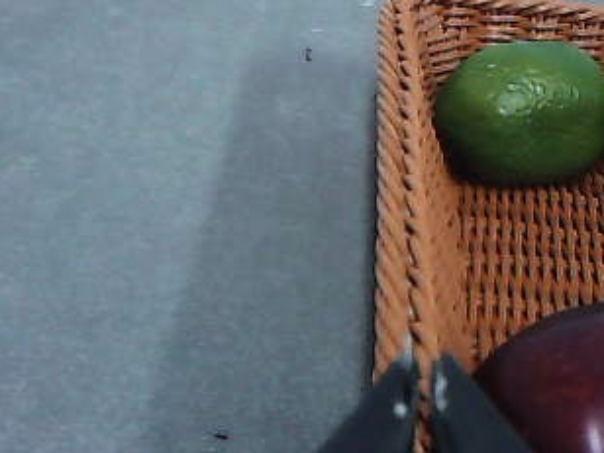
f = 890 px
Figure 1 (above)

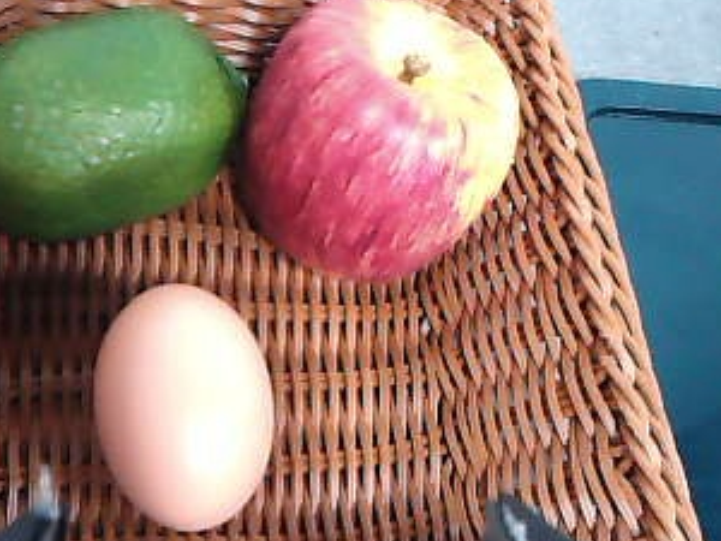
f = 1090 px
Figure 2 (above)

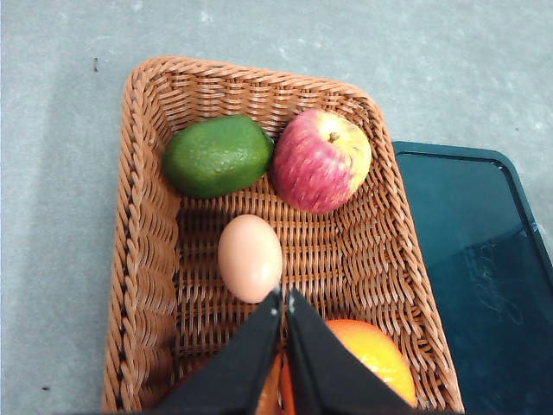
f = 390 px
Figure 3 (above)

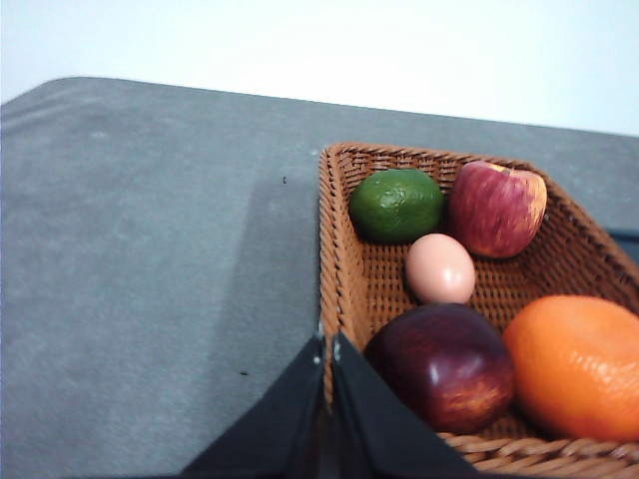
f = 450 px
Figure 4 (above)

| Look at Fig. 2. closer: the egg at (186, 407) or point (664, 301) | the egg at (186, 407) |
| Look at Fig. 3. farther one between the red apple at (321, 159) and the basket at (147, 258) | the red apple |
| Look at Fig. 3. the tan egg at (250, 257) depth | 25.3 cm |
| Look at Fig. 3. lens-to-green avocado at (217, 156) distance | 26.1 cm |
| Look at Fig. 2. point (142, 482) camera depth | 25.0 cm |
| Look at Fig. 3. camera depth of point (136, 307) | 20.7 cm |
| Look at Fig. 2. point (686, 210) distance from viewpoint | 39.8 cm |
